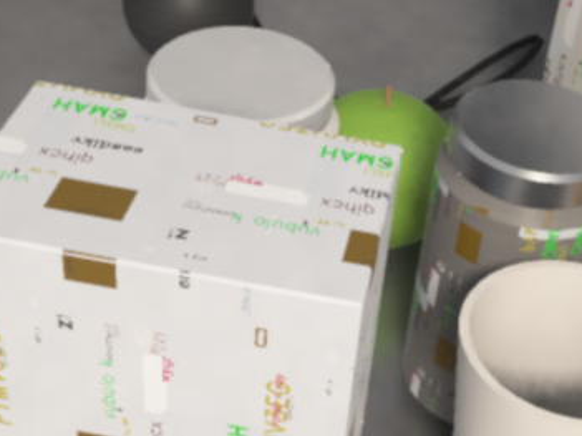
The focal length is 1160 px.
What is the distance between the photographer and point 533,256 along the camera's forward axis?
38.9 centimetres

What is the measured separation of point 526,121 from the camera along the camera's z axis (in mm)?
396

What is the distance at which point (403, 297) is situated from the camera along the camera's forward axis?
513 mm

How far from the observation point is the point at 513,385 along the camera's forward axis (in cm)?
40.9

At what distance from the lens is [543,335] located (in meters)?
0.40

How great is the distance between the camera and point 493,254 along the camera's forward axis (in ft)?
1.29

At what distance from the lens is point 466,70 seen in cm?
65.0

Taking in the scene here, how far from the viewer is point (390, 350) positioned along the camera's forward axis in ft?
1.60

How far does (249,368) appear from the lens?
288 mm
